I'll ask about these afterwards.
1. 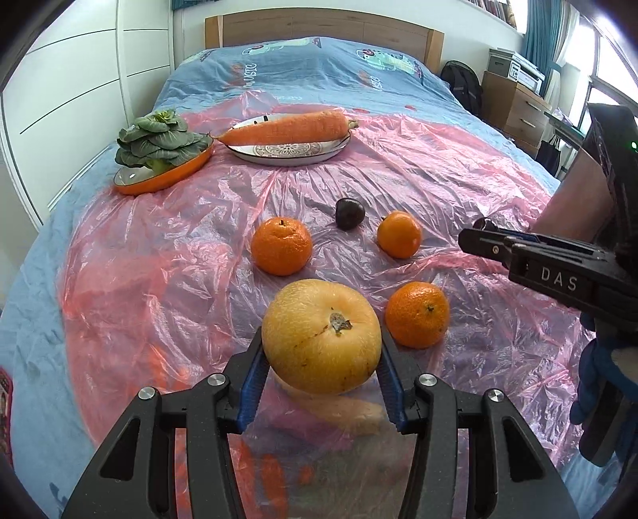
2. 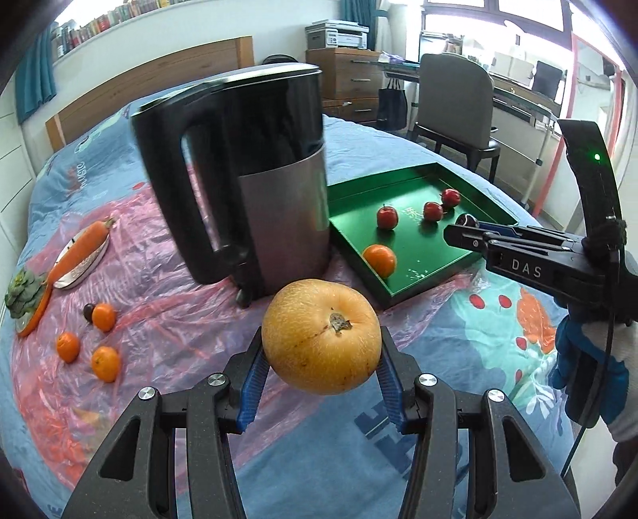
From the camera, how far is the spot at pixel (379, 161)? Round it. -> That's 50 centimeters.
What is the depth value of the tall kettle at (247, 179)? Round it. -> About 18 centimeters.
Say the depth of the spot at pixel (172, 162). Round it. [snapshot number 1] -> About 27 centimeters.
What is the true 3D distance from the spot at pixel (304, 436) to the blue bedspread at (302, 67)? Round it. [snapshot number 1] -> Somewhere around 109 centimeters.
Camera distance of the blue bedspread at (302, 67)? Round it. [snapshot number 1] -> Its depth is about 73 centimeters.
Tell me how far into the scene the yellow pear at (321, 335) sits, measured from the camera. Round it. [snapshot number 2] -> 9 centimeters or so.
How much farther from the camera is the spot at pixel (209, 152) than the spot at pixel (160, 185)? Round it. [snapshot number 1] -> About 5 centimeters further away.
